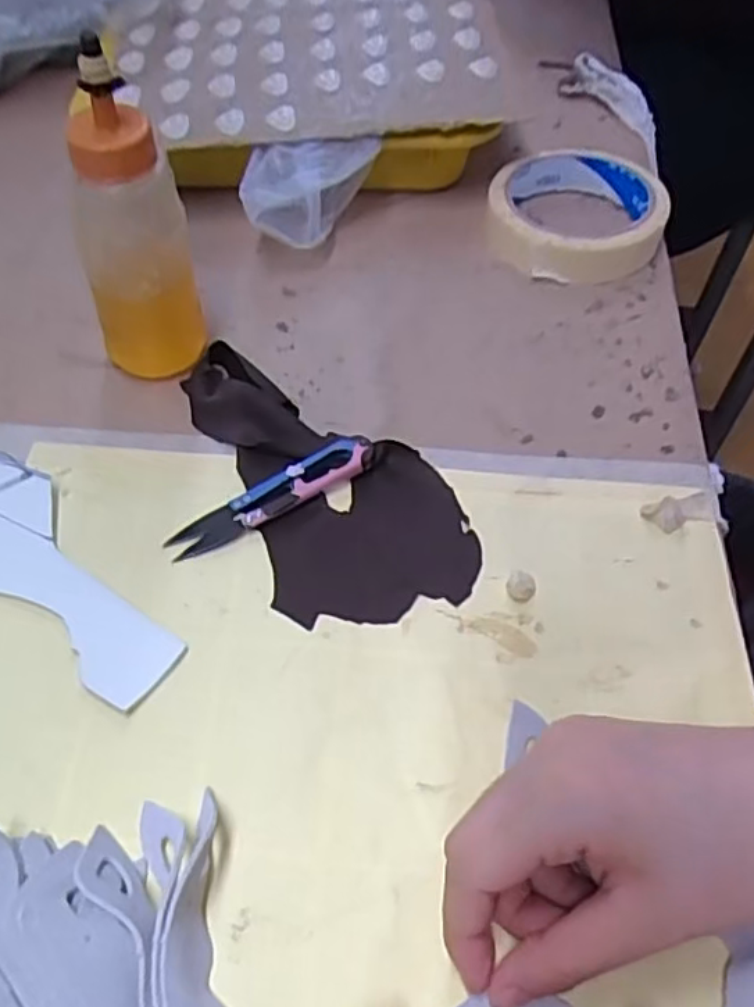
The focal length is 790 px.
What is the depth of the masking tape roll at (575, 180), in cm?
44.9
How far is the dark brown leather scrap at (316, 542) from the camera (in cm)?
35.1
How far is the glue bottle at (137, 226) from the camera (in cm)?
34.3
